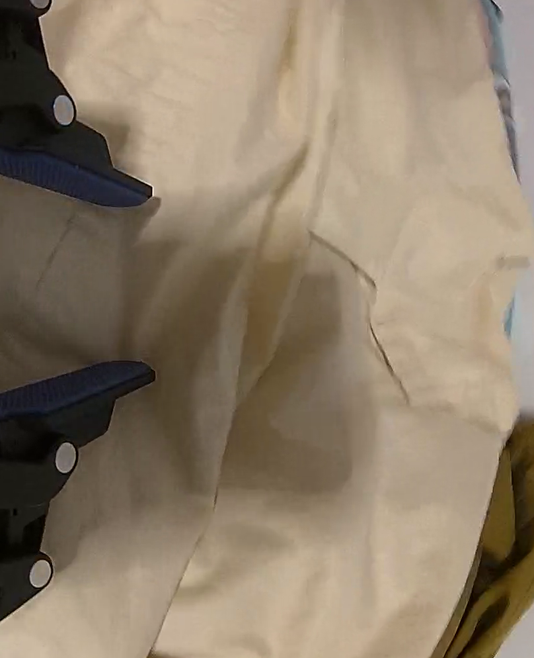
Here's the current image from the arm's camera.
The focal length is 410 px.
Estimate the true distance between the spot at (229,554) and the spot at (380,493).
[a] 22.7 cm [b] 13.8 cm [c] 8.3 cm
[c] 8.3 cm
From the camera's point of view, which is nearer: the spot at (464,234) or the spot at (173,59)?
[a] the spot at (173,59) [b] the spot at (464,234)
[a] the spot at (173,59)
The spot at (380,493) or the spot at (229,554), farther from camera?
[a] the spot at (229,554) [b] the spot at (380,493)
[b] the spot at (380,493)
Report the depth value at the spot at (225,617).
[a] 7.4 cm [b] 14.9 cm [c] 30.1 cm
[b] 14.9 cm
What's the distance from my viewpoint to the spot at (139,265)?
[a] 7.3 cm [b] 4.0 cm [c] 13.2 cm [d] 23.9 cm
[c] 13.2 cm
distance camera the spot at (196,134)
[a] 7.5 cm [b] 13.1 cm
[b] 13.1 cm
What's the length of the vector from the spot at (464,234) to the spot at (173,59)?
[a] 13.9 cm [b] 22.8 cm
[b] 22.8 cm
